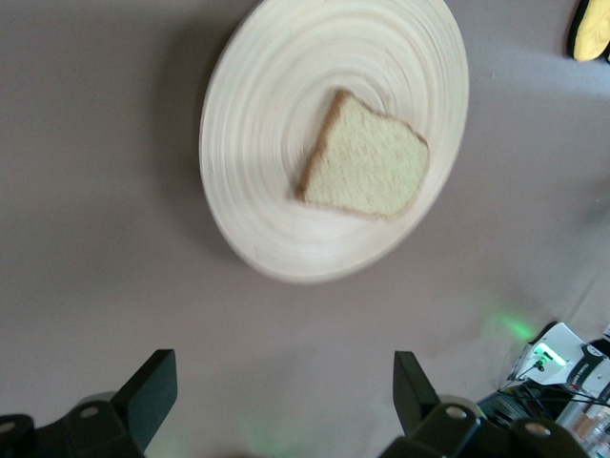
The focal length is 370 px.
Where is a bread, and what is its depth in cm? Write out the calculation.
Position in the image: (369, 161)
Opposite edges: (348, 211), (388, 115)
Span in the image = sqrt((388 - 348)**2 + (211 - 115)**2) = 104 px
Physical span ~ 10.8 cm
Distance = focal length * physical span / span in the image = 370 * 10.8 / 104 = 38.4 cm
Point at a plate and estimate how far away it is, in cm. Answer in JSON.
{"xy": [393, 52], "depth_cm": 35.8}
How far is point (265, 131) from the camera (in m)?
0.33
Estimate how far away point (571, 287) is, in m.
1.05
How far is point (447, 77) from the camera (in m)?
0.39
